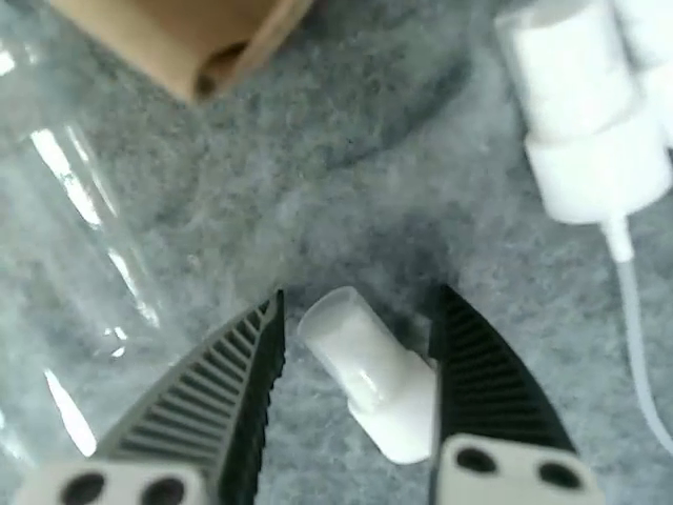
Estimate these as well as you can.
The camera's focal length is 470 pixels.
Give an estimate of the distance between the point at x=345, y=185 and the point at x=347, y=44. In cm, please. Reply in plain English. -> It comes to 3.1cm.
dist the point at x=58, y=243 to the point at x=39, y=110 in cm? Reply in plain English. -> Estimated: 3.3cm.
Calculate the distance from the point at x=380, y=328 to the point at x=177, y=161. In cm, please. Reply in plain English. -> It's about 6.6cm.
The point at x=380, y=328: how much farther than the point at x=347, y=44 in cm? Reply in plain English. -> 2.2cm more distance.
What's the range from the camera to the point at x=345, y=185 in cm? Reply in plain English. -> Its depth is about 11.6cm.
